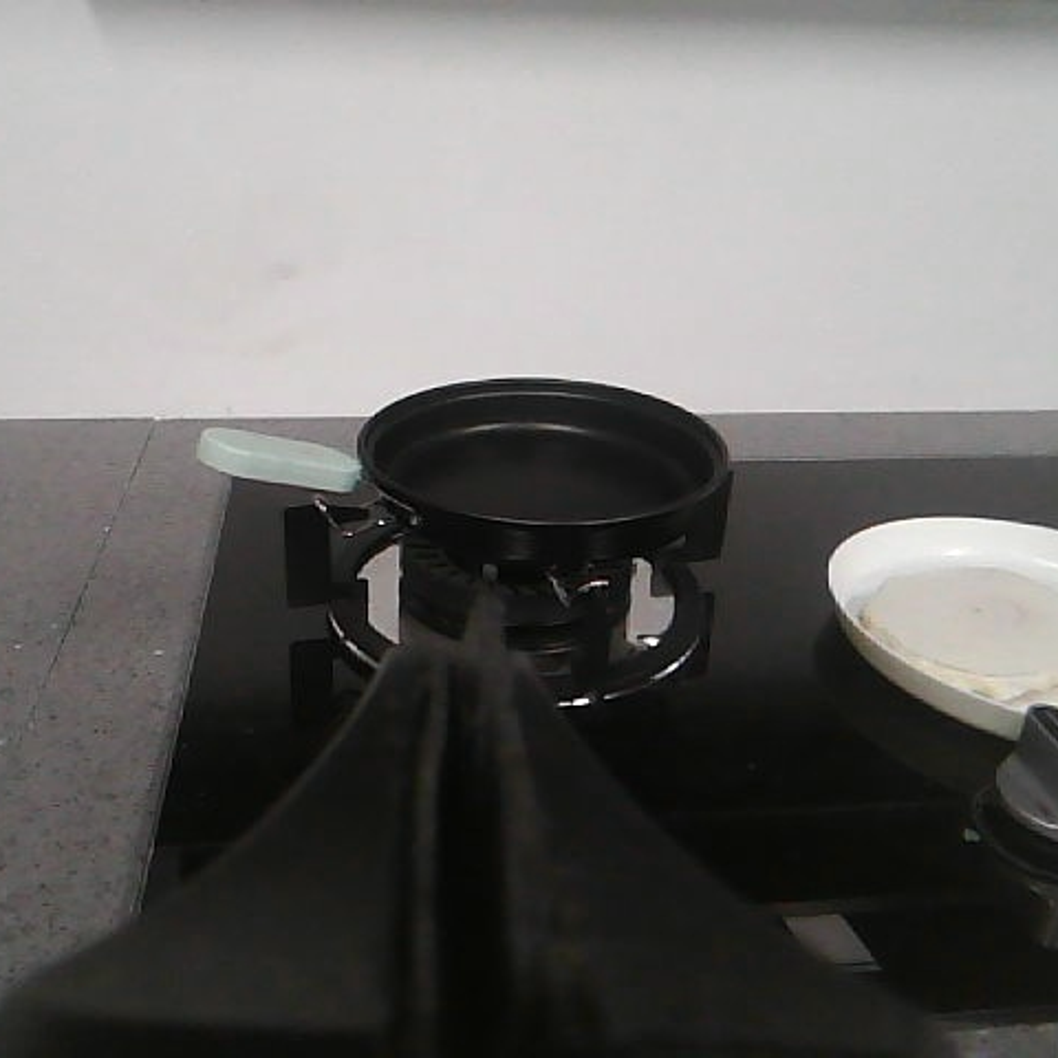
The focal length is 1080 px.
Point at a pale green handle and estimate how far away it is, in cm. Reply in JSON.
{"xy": [241, 452], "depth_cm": 39.4}
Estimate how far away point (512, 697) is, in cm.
10.3
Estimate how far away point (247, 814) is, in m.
0.385
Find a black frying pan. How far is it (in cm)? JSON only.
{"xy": [541, 472], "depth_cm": 53.3}
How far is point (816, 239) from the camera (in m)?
0.747
